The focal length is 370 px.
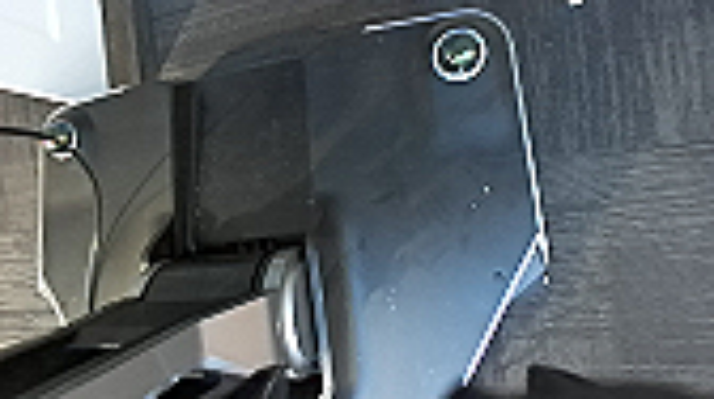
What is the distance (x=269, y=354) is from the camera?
0.320 m

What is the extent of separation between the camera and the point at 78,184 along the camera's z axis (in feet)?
1.713

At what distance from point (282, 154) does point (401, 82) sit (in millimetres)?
176

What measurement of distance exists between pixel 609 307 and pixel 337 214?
0.512m

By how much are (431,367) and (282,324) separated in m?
0.167

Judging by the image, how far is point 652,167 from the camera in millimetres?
594

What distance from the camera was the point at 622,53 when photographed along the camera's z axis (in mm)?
599

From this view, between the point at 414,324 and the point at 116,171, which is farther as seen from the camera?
the point at 116,171

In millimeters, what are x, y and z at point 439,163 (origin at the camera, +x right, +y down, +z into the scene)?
(100, -43, 400)

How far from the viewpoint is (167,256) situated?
0.453 meters

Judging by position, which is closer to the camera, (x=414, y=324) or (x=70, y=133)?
(x=414, y=324)

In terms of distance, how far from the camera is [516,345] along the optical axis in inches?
25.53

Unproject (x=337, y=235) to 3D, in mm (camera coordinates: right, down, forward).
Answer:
(-10, 37, 421)

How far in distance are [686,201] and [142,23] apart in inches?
42.75

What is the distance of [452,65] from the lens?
39.5 centimetres

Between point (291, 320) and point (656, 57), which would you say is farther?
point (656, 57)

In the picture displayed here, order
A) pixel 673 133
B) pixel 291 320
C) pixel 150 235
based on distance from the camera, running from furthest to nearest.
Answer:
1. pixel 673 133
2. pixel 150 235
3. pixel 291 320

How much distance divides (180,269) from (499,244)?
333 mm

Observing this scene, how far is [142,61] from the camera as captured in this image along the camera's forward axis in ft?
2.655

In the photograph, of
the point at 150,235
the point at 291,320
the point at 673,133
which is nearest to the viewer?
the point at 291,320

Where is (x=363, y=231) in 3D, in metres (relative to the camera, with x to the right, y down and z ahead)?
(0.018, 0.032, 0.414)

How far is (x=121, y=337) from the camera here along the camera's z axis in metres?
0.259

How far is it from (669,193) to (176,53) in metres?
0.956
